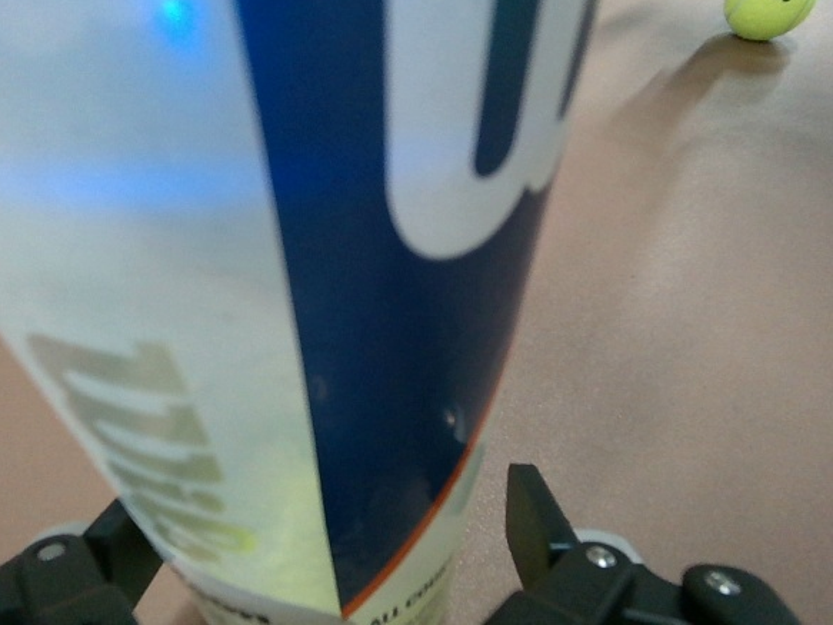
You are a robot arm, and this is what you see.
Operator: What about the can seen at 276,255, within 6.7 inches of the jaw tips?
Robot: Yes
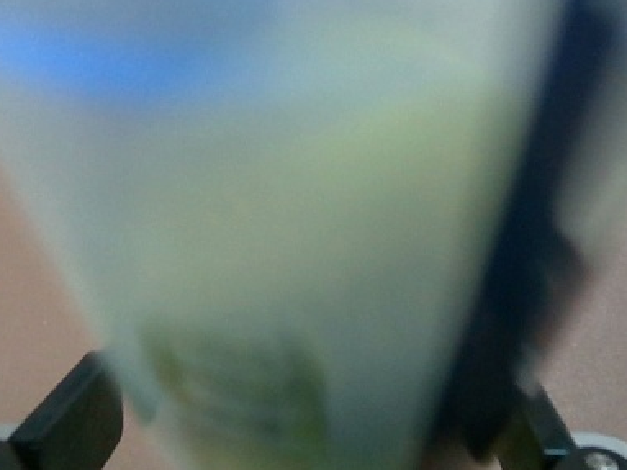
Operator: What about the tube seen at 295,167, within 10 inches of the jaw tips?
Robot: Yes
